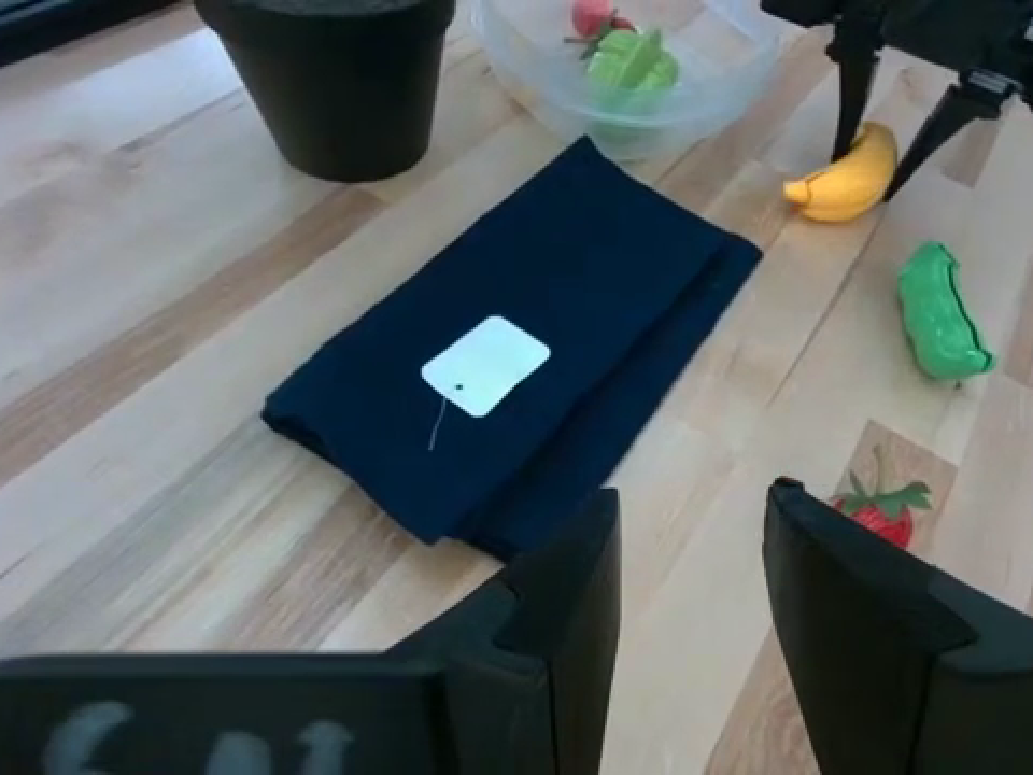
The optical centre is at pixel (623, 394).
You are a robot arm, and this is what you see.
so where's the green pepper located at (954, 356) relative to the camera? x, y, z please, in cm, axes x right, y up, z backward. [15.7, 1.8, -32.9]
